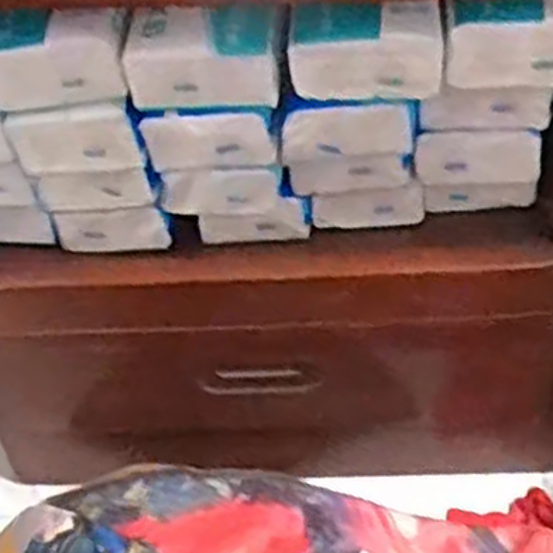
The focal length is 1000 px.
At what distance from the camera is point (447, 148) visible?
70.2cm

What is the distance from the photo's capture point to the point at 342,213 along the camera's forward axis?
0.776 m

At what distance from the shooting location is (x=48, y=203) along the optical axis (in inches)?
29.37

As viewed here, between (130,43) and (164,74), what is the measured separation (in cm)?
2.7

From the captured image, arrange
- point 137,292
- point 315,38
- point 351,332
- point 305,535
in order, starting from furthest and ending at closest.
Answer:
point 351,332
point 137,292
point 315,38
point 305,535

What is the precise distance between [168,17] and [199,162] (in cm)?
11.0

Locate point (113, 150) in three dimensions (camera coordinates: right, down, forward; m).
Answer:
(-0.109, -0.084, 0.670)

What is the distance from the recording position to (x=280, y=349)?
87.8 centimetres

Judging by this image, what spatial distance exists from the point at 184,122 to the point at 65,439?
432mm

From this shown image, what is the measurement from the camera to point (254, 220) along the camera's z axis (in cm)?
75.4

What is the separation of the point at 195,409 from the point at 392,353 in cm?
18.9

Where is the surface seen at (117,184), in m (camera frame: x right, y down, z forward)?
(-0.112, -0.065, 0.704)

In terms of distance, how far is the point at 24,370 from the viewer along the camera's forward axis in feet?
2.866

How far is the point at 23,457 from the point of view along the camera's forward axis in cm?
96.5

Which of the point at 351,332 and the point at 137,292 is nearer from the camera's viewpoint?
the point at 137,292

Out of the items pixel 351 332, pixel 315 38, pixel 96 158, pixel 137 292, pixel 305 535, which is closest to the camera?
pixel 305 535

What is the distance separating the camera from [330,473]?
0.983 metres

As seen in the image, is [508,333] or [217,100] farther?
[508,333]

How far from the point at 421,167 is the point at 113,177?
21.7cm

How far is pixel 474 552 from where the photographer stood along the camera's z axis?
489 mm

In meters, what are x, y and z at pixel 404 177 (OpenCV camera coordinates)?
(0.091, -0.071, 0.724)

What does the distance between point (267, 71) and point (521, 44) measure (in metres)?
0.150
